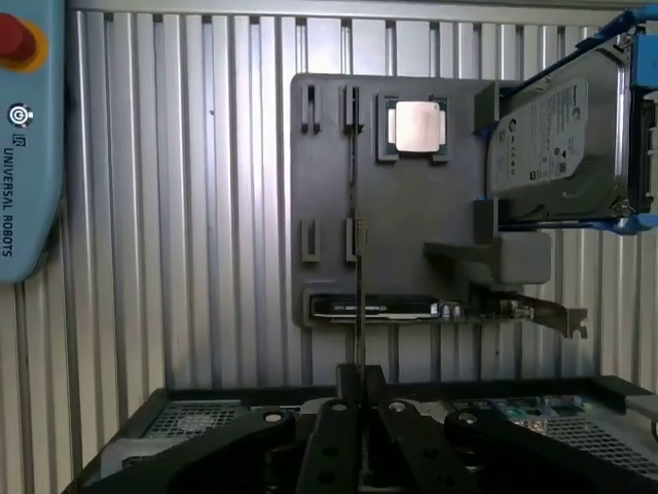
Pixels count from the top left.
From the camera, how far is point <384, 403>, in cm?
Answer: 11.1
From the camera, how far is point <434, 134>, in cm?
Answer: 33.9
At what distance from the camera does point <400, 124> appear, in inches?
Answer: 13.2
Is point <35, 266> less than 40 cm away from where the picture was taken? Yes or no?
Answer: Yes.
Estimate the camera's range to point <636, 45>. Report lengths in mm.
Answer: 205
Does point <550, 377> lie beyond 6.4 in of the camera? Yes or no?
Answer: Yes.
